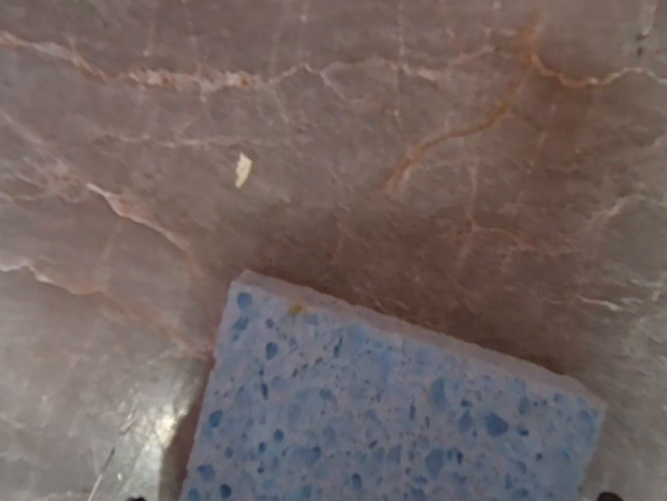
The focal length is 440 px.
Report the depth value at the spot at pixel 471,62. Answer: 91 mm.
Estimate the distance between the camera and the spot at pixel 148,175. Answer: 99 mm.
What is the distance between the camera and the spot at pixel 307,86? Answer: 94 mm.
